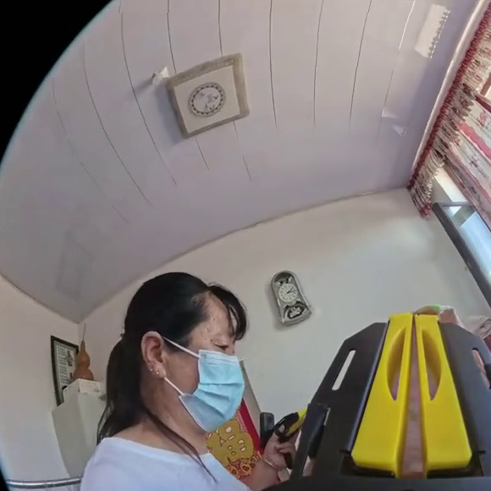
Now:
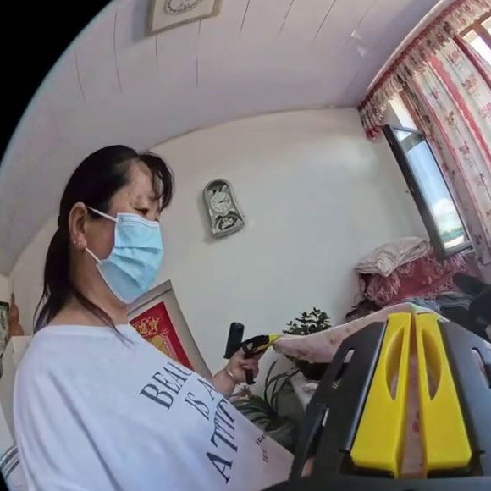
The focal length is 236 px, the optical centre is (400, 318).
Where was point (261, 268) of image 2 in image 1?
[330, 356]
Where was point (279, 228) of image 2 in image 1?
[346, 316]
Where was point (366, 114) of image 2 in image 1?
[416, 193]
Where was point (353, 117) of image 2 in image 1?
[404, 197]
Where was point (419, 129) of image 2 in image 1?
[468, 201]
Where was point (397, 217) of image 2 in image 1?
[461, 293]
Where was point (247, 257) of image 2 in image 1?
[317, 346]
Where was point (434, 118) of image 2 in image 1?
[479, 187]
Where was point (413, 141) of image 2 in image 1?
[465, 215]
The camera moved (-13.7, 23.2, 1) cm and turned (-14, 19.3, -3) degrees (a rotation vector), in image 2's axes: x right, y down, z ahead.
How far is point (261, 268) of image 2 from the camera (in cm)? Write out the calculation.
Match in image 1: (330, 356)
Lens distortion: too large to triangulate
Depth by eye ≈ 180.1 cm
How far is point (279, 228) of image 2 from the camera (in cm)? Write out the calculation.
Match in image 1: (346, 316)
Lens distortion: too large to triangulate
Depth by eye ≈ 188.4 cm
